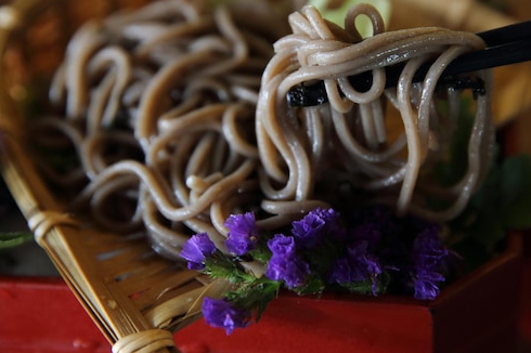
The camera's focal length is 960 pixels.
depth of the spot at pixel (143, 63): 35.7 cm.
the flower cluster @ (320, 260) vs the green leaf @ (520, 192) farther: The green leaf.
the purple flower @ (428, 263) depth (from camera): 27.3 cm.
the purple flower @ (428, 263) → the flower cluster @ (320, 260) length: 3.1 cm.
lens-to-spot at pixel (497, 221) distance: 30.6 cm.
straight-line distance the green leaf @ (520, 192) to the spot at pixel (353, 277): 7.3 cm.
